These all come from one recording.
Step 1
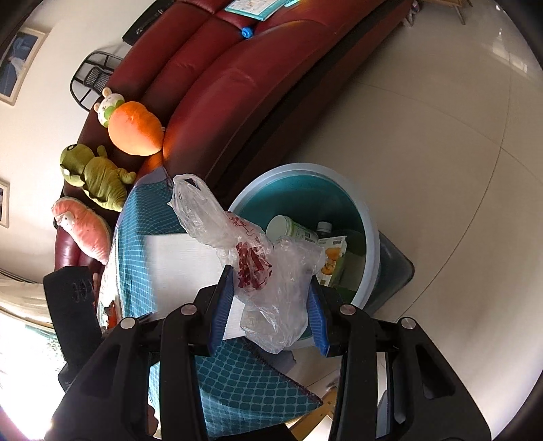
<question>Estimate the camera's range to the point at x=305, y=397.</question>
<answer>16.0 cm</answer>
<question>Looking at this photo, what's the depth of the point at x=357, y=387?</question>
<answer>4.0 cm</answer>
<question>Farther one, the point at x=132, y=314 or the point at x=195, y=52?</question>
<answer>the point at x=195, y=52</answer>
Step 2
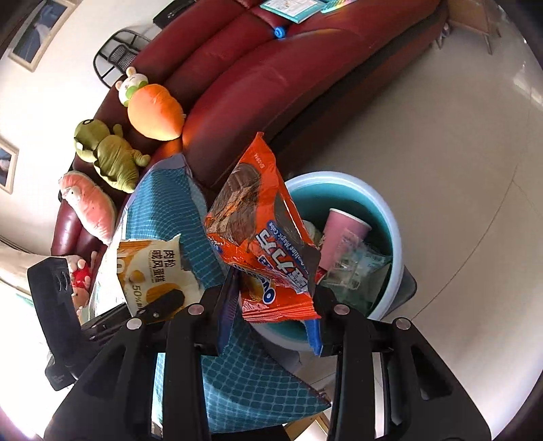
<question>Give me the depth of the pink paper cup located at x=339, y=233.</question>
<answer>26.8 cm</answer>
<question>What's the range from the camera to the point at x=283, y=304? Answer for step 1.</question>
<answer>11.7 cm</answer>
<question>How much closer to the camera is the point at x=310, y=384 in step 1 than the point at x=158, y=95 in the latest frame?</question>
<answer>23.2 cm</answer>
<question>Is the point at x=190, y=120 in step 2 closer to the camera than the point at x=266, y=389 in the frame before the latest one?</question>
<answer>no</answer>
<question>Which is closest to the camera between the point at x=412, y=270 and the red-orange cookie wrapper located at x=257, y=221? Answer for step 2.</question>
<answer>the red-orange cookie wrapper located at x=257, y=221</answer>
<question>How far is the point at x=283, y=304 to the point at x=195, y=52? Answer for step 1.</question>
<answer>113.5 cm</answer>
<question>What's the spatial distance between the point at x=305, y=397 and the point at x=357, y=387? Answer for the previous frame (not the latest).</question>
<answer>18.7 cm</answer>
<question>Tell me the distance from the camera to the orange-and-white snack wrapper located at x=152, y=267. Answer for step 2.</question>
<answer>17.1 cm</answer>
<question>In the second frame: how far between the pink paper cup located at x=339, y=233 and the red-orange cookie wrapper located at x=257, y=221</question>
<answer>21.7 cm</answer>
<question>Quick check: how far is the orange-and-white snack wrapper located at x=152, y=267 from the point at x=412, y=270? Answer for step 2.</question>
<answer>59.3 cm</answer>
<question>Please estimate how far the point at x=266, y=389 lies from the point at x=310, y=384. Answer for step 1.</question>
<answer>46.5 cm</answer>
